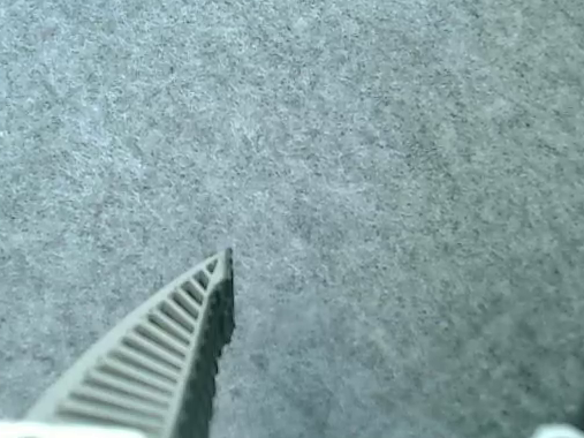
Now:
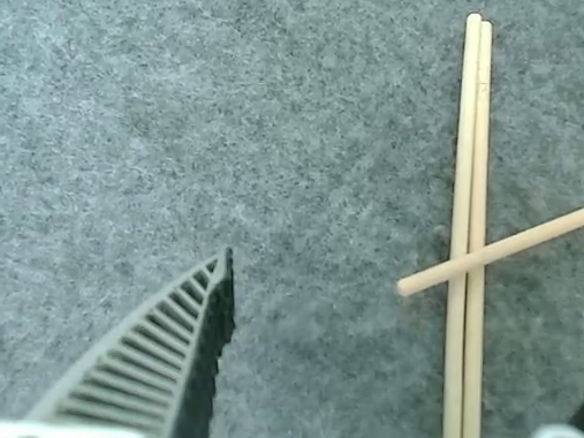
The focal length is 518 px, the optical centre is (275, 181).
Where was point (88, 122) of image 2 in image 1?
[257, 213]
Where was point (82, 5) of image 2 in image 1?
[276, 109]
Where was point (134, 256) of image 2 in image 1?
[270, 352]
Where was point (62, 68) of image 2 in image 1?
[247, 159]
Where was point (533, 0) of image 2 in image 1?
out of view
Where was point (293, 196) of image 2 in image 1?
[430, 336]
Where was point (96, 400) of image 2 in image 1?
on the gripper
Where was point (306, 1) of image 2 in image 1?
[473, 155]
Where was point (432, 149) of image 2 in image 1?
[572, 326]
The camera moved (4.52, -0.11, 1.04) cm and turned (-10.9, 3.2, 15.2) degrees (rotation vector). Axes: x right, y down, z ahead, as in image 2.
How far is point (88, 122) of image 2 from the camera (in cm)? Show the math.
Match in image 1: (257, 213)
Lens distortion: small
Without the rotation = (257, 213) rotated by (10.9, -3.2, -15.2) degrees = (224, 123)
Disparity in x = 224 - 88 = 136 px
Pixels from centre = 224 - 275 = -51 px
Depth = (focal length * move right - pixels from centre * move ahead) / disparity = (518 * 4.52 - (-51) * 1.04) / 136 = (2341.36 - (-53.04)) / 136 = 2394.4 / 136 = 17.6 cm
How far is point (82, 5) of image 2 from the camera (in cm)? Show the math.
Match in image 1: (276, 109)
Lens distortion: small
Without the rotation = (276, 109) rotated by (10.9, -3.2, -15.2) degrees = (213, 12)
Disparity in x = 213 - 82 = 131 px
Pixels from centre = 213 - 275 = -62 px
Depth = (focal length * move right - pixels from centre * move ahead) / disparity = (518 * 4.52 - (-62) * 1.04) / 131 = (2341.36 - (-64.48)) / 131 = 2405.84 / 131 = 18.4 cm
